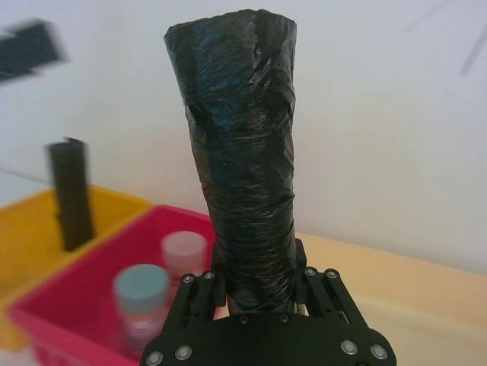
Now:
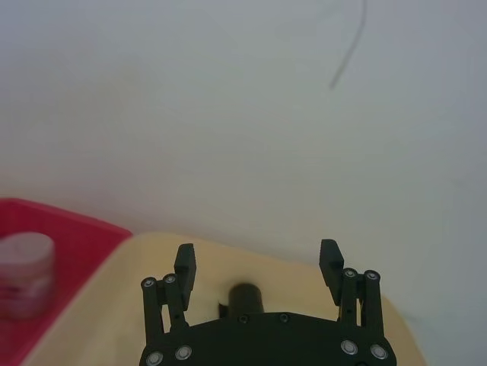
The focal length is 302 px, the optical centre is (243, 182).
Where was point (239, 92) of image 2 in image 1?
[359, 91]
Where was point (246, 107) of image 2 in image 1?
[367, 104]
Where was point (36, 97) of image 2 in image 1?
[175, 118]
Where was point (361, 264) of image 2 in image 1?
out of view
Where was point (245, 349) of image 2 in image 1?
on the gripper
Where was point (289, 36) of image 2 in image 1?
[411, 27]
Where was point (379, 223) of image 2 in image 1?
out of view
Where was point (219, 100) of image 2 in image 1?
[338, 101]
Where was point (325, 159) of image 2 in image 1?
[458, 150]
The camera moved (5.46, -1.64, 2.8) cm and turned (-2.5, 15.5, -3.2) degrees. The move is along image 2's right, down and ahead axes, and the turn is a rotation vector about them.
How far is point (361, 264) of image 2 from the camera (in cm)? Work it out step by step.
Match in image 1: out of view, so can't triangulate
Depth by eye ≈ 47.2 cm
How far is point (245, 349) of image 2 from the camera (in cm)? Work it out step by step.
Match in image 1: it moves with the camera, so can't triangulate
Depth by eye ≈ 10.0 cm
